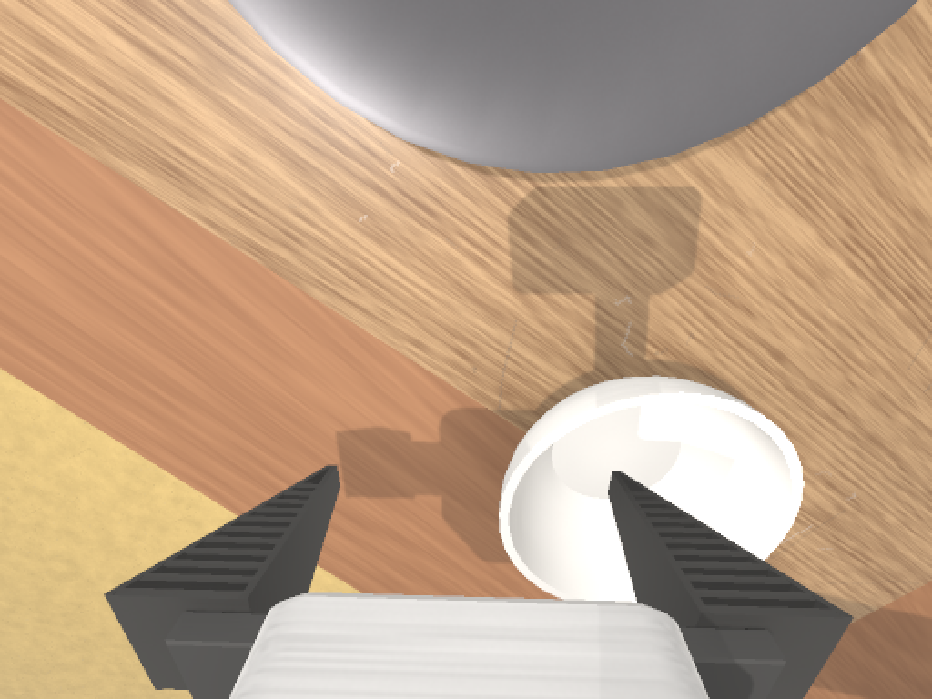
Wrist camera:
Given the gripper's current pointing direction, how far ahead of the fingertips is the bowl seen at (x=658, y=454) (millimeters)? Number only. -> 28
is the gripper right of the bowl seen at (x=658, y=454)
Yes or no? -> No
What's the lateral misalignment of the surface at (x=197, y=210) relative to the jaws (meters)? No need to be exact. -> left 0.08
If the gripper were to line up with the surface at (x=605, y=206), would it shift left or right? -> right
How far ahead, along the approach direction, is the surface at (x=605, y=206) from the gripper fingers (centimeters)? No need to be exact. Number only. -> 3
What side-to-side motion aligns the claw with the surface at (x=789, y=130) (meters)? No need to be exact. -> right 0.08
